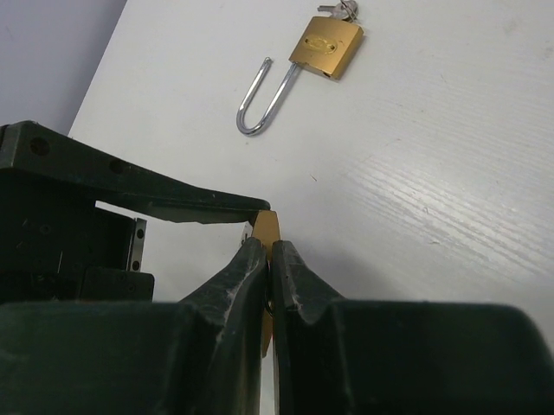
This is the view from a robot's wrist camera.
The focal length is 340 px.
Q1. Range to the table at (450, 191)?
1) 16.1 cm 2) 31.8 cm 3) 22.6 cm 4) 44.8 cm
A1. 3)

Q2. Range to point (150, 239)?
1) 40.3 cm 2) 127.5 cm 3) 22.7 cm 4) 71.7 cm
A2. 1)

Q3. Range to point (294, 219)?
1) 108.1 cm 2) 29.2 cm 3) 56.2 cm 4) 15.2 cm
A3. 2)

